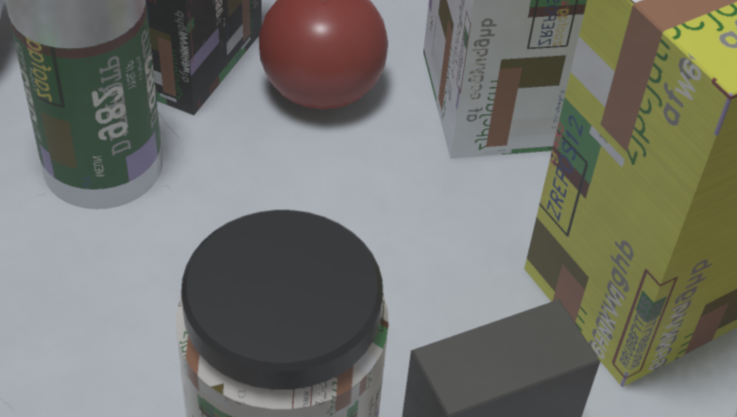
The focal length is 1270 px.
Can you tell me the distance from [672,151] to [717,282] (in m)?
0.097

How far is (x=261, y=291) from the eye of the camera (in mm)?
425

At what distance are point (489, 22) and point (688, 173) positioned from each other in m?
0.155

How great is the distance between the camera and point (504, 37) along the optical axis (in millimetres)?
604

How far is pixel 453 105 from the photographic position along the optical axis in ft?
2.125

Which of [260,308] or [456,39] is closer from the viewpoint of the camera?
[260,308]

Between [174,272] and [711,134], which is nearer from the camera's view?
[711,134]

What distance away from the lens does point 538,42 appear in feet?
2.004

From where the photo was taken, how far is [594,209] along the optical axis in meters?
0.543

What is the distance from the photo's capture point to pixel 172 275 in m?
0.608

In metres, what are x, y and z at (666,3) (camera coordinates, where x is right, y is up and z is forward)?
(0.109, 0.075, 0.467)

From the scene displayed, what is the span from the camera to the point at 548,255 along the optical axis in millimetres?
594

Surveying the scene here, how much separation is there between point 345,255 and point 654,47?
0.138m

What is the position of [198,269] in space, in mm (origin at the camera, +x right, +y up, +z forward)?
(-57, -21, 429)

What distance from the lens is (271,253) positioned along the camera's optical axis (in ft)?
1.428

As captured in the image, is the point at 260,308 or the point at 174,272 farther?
the point at 174,272

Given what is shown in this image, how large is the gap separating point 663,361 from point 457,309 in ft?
0.320

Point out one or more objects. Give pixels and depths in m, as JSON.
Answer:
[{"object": "jar", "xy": [282, 327], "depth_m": 0.416}]
